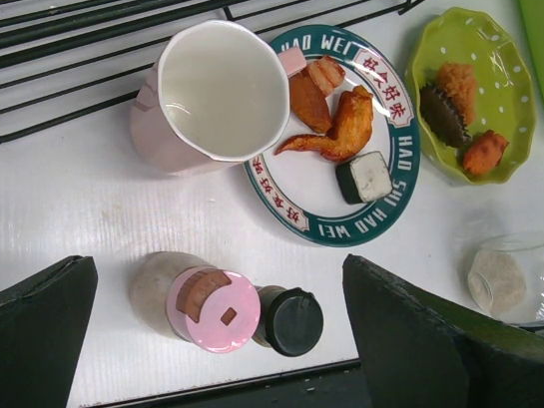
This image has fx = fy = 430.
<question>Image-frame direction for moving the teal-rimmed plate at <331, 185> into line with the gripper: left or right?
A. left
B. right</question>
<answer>A</answer>
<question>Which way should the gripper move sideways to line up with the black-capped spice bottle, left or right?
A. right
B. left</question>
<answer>A</answer>
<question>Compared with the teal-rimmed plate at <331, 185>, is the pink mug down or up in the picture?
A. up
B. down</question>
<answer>A</answer>
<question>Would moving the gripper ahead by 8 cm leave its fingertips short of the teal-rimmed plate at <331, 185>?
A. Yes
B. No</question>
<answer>A</answer>
